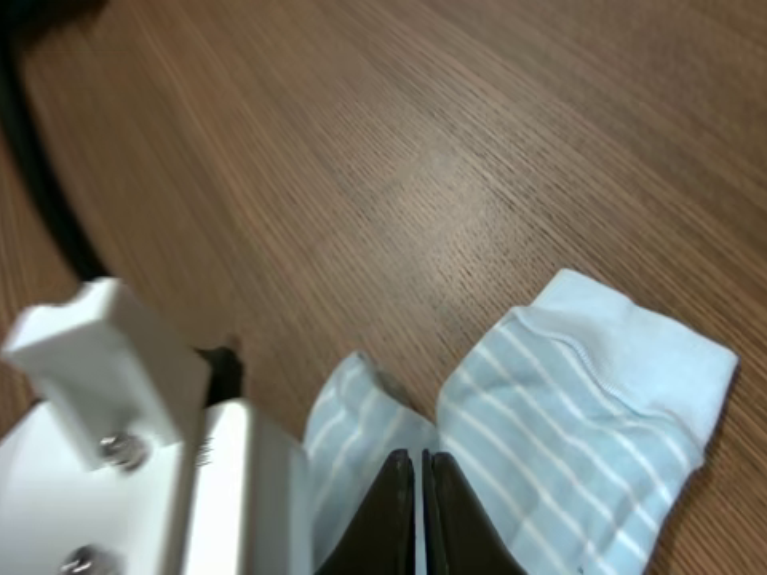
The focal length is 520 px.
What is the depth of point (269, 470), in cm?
9.9
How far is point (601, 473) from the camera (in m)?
0.16
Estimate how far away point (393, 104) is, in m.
0.25
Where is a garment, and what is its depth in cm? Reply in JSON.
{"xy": [582, 398], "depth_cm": 16.8}
